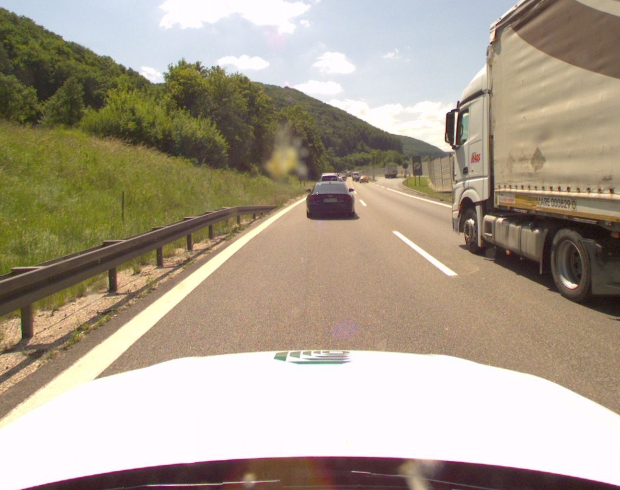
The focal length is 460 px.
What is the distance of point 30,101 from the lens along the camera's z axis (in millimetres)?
74461

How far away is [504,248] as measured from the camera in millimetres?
7875

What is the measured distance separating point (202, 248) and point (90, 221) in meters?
3.35

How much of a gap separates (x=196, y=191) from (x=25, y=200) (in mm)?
13162

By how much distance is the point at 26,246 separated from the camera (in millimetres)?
8874

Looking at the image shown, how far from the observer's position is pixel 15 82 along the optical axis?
72414 mm

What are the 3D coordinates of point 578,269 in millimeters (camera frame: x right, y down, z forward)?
(3253, 276, 5801)

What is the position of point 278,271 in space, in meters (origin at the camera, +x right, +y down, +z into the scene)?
(-0.54, 0.40, 7.85)

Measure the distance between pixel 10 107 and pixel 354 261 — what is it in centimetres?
8057

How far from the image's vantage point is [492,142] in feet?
26.0

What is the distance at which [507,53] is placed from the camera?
6900 millimetres

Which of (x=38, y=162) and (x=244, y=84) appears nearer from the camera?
(x=38, y=162)

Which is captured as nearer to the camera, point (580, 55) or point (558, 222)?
point (580, 55)

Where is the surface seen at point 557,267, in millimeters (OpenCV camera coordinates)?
(3220, 266, 6215)

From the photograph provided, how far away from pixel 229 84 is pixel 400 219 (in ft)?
129

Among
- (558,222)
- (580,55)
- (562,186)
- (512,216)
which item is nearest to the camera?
(580,55)

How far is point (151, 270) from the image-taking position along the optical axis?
8.30 metres

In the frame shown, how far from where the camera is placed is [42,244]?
30.9 feet

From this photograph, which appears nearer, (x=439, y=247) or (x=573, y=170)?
(x=573, y=170)

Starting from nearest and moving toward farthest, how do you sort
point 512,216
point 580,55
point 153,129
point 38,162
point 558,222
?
point 580,55
point 558,222
point 512,216
point 38,162
point 153,129

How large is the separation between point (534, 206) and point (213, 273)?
4977 millimetres

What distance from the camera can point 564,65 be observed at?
5473 millimetres

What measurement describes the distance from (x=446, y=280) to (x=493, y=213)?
1912mm
